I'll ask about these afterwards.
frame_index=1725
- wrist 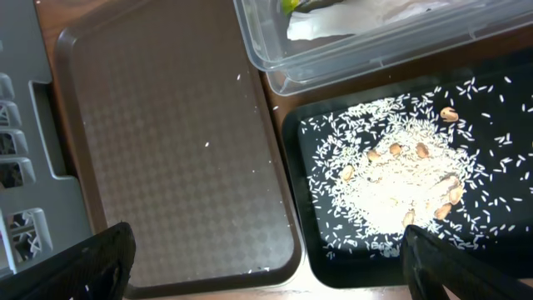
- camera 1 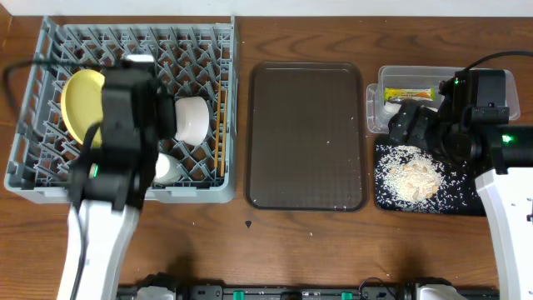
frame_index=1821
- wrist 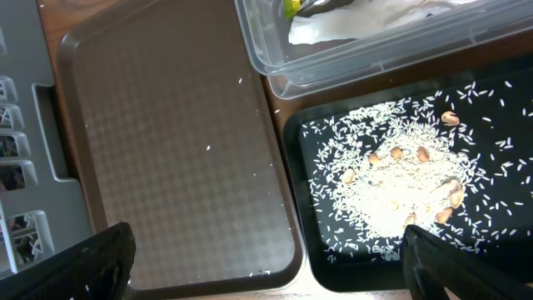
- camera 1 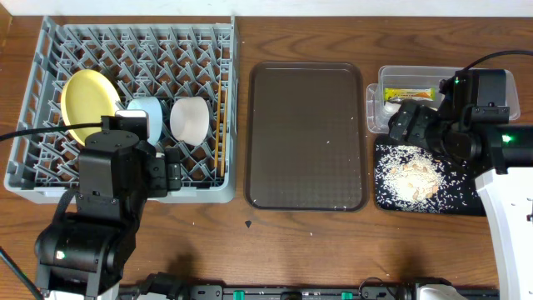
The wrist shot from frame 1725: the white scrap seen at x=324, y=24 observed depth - 11 inches
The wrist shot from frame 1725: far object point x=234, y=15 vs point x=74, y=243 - point x=74, y=243
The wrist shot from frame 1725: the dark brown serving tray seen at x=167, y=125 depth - 14 inches
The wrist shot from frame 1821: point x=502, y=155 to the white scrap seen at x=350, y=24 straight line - 8 inches
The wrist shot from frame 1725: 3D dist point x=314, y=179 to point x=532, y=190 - 8 inches
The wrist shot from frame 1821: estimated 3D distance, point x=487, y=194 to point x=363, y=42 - 7 inches
